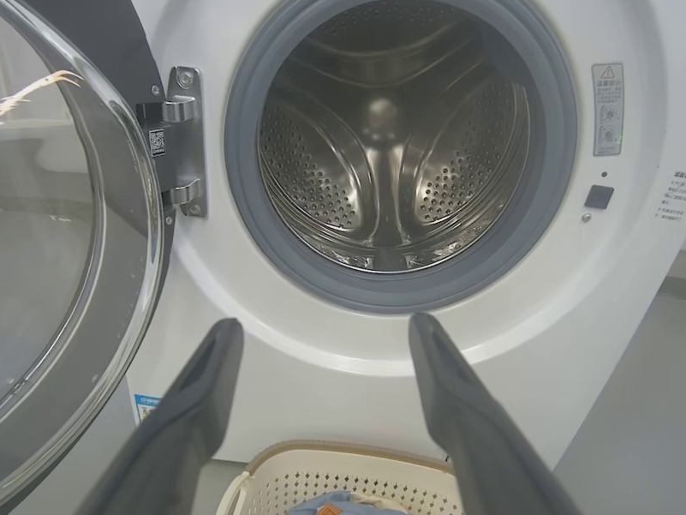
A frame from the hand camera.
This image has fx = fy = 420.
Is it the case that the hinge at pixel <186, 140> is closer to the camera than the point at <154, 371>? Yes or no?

yes

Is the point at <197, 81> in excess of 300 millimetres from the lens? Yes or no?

yes

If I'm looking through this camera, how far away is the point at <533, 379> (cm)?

~48.5 centimetres

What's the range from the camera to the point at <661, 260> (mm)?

~411 millimetres

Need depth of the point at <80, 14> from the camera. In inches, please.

~9.2 inches

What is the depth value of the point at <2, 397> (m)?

~0.255 metres

